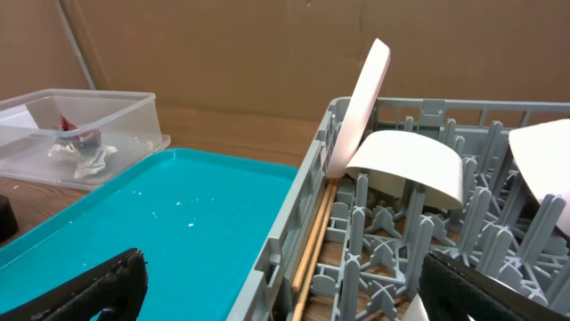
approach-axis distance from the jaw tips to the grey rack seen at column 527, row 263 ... 132 millimetres
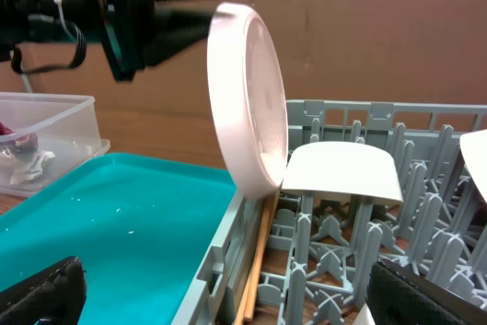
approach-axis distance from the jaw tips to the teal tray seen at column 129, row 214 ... 263 millimetres
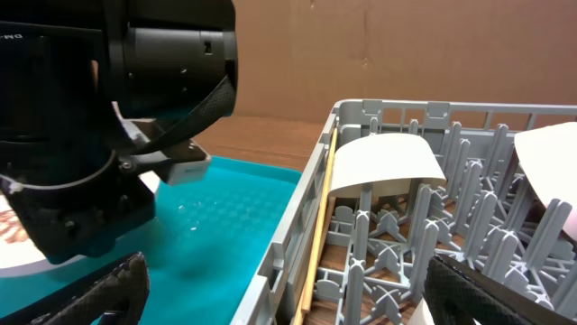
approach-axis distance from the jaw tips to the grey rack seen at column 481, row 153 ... 320 millimetres
